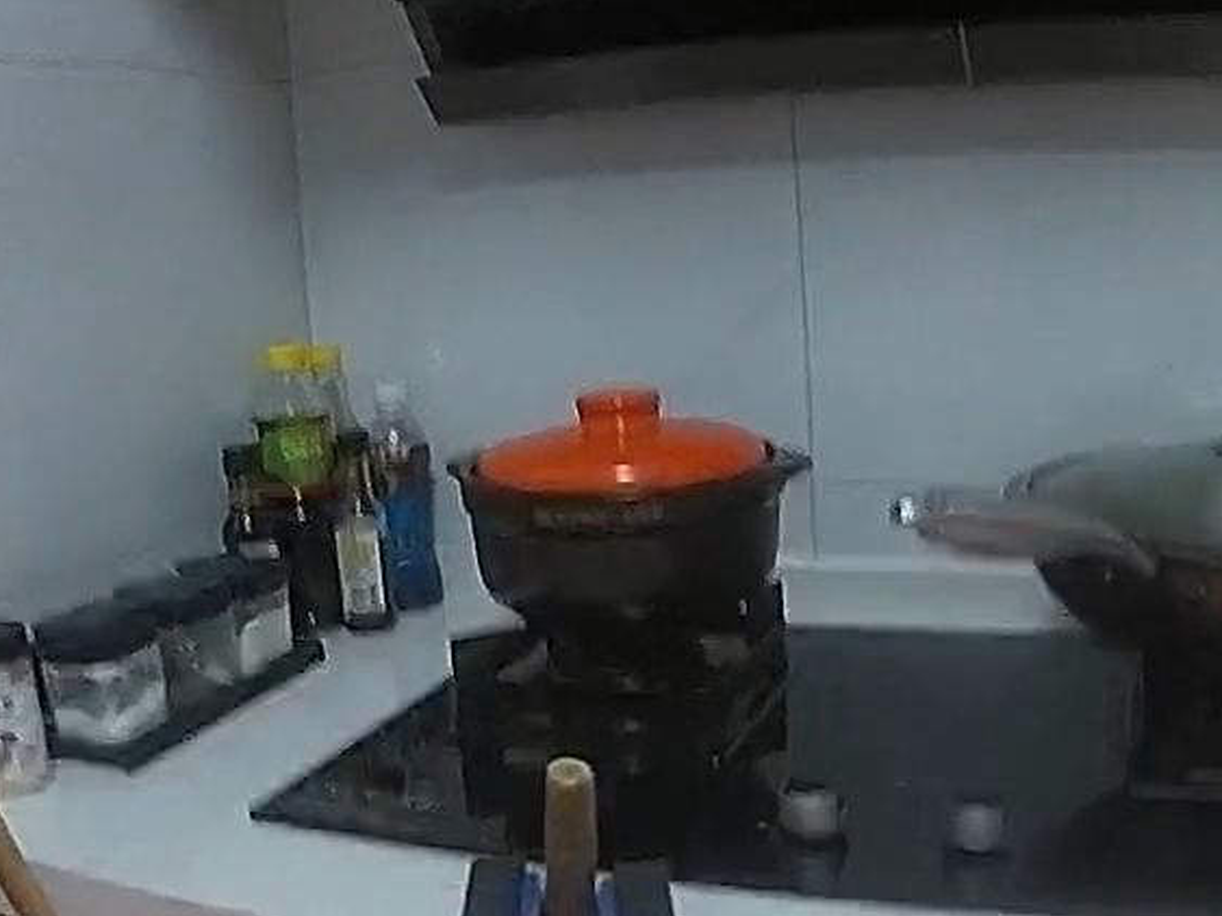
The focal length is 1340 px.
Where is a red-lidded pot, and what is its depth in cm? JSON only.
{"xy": [611, 515], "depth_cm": 80.2}
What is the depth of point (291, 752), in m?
0.882
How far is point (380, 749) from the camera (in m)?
0.864
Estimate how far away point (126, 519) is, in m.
1.022
